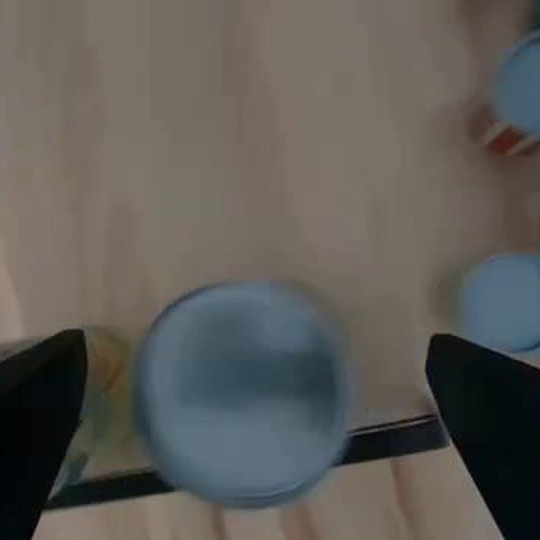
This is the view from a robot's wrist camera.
I need the width of the blue-grey-topped can at pixel <243, 392>. Roughly is fine.
6 centimeters

